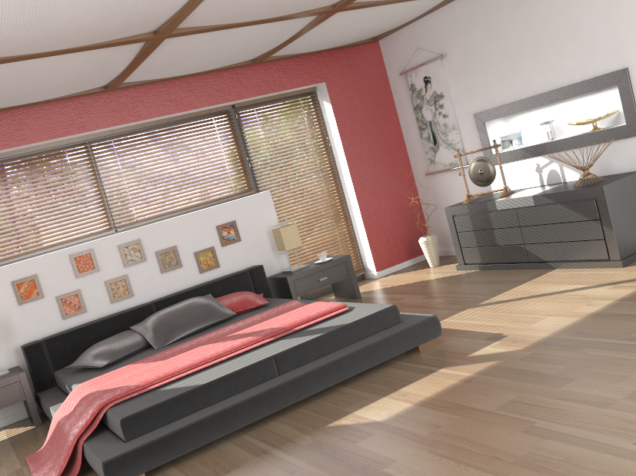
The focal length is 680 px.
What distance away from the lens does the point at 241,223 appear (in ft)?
20.8

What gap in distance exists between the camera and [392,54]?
23.8ft

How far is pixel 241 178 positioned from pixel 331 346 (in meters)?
3.04

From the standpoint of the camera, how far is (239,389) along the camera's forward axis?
3770mm

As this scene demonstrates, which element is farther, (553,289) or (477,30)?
(477,30)

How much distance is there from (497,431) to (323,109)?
485cm

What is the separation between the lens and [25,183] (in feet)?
18.5

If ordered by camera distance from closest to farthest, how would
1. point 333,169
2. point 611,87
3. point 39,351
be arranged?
point 39,351 < point 611,87 < point 333,169

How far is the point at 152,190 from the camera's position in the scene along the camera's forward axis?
6.27m

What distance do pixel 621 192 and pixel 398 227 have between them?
271cm

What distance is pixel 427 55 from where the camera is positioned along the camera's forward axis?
6816 mm

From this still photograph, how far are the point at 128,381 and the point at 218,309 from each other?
4.64ft

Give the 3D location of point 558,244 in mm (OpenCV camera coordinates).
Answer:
(1880, 52, 5401)

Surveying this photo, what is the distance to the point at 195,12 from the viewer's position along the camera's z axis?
4.12 m

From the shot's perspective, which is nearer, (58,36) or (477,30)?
(58,36)

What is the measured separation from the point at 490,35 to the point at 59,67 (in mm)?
3691

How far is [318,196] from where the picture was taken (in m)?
7.11

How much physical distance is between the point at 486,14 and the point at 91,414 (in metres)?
4.66

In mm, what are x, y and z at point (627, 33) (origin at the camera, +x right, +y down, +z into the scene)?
(2247, -1486, 5066)

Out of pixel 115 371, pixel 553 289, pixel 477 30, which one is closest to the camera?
pixel 115 371

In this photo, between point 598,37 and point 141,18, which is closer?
point 141,18

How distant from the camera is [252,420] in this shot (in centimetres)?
364

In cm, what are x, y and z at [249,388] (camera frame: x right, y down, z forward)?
(-38, 85, 380)
